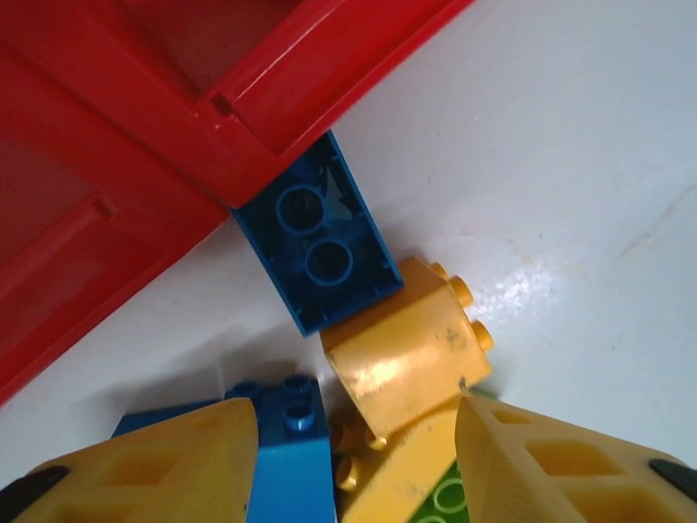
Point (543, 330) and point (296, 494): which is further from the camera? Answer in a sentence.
Out of point (543, 330) and point (296, 494), the one further from the camera is point (543, 330).
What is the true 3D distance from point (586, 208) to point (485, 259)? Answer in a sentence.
Measured in 3D, the distance from point (586, 208) to point (485, 259) is 4 cm.
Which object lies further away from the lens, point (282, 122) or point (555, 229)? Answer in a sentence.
From the camera's viewpoint, the farther of point (282, 122) and point (555, 229) is point (555, 229).
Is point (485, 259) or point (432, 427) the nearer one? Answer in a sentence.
Comparing point (485, 259) and point (432, 427), the smaller distance from the camera belongs to point (432, 427).
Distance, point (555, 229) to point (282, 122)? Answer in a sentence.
The direct distance between point (555, 229) and point (282, 122) works out to 11 cm.
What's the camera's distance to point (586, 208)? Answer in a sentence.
The distance from the camera to point (586, 208) is 15 cm.
